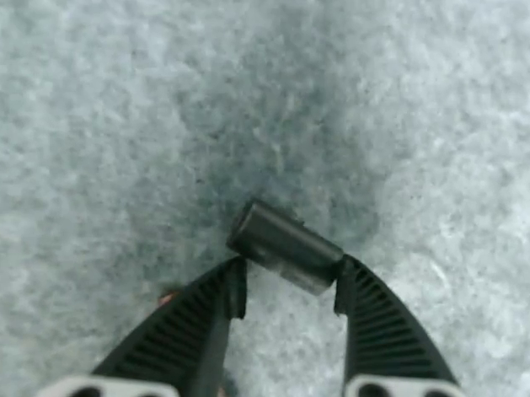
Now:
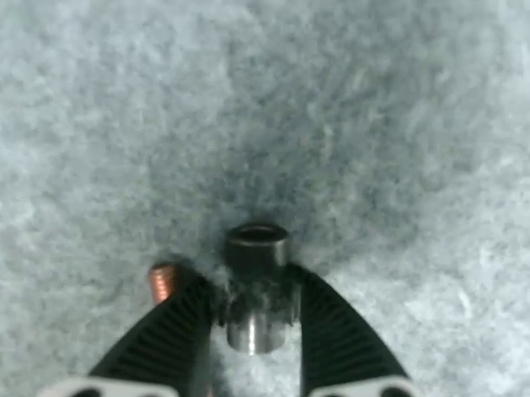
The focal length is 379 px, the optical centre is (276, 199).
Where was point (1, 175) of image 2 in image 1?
out of view
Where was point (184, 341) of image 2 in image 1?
on the gripper
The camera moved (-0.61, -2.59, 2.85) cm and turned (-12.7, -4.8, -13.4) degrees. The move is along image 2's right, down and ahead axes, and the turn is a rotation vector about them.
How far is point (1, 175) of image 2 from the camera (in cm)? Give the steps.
Match in image 1: out of view, so can't triangulate
Depth by eye ≈ 10.4 cm
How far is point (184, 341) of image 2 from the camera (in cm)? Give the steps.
Match in image 1: it moves with the camera, so can't triangulate
Depth by eye ≈ 9.1 cm
